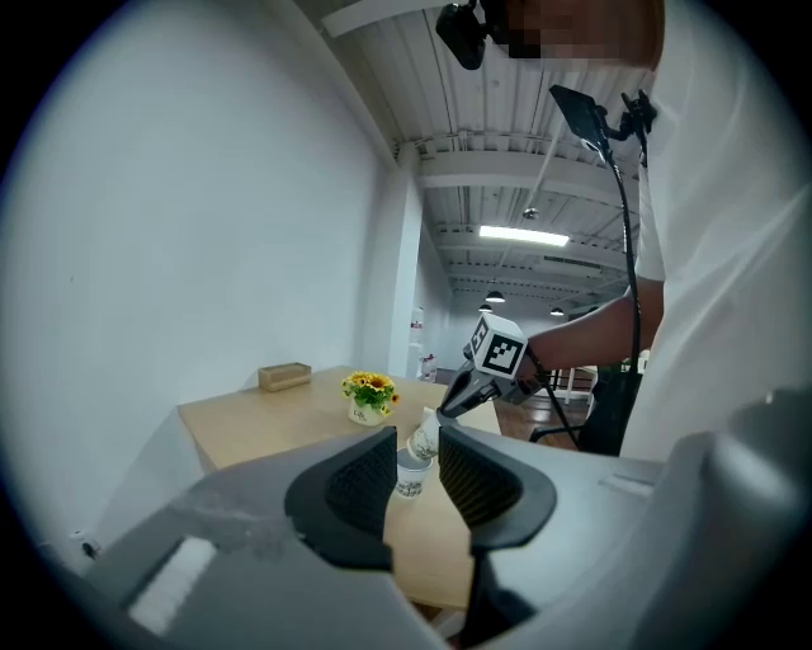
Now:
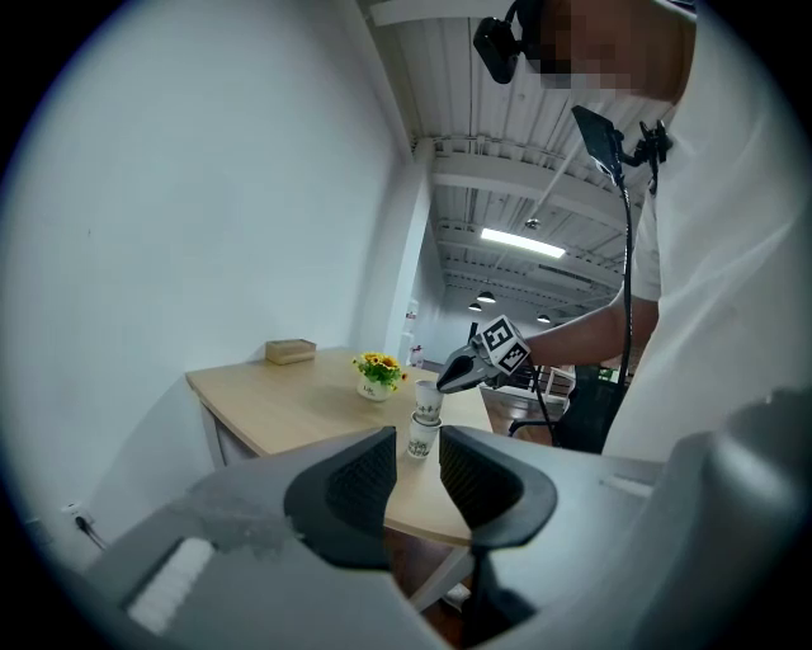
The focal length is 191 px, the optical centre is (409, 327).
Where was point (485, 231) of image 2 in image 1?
[483, 229]
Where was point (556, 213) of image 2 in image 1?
[553, 200]
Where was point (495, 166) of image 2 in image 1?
[482, 160]
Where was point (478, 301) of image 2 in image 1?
[488, 302]
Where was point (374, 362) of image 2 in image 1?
[361, 384]
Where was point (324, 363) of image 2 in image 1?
[319, 386]
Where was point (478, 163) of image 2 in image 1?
[465, 159]
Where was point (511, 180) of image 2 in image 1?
[501, 172]
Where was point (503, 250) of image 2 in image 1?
[505, 246]
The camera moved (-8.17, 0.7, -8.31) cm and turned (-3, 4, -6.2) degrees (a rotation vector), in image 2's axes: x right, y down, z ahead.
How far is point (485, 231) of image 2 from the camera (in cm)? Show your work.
In image 1: (483, 229)
Lens distortion: too large to triangulate
Depth by eye ~ 210.8 cm
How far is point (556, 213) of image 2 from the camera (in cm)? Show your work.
In image 1: (553, 200)
Lens distortion: too large to triangulate
Depth by eye ~ 195.6 cm
